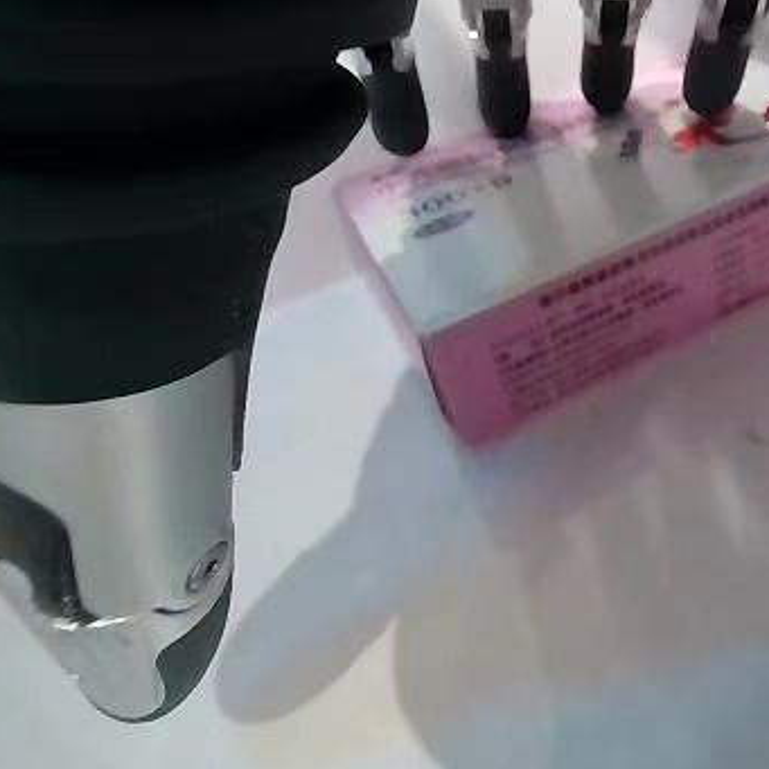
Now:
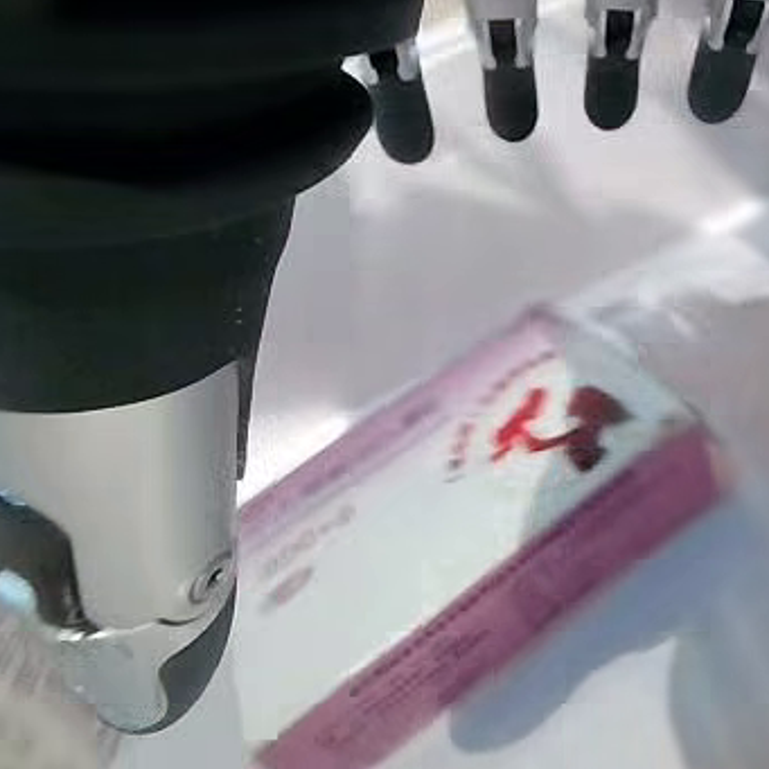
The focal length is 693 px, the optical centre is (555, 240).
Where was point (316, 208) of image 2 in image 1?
hidden
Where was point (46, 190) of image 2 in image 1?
on the gripper
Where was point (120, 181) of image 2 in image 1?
on the gripper
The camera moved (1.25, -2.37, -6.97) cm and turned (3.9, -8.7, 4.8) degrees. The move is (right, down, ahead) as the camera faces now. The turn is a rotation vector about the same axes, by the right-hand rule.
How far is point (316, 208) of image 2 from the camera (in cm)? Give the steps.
Same point in image 1: hidden, so can't triangulate
Estimated depth ~ 23.6 cm
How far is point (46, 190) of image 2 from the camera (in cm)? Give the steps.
Same point in image 1: it moves with the camera, so can't triangulate
Estimated depth ~ 5.0 cm
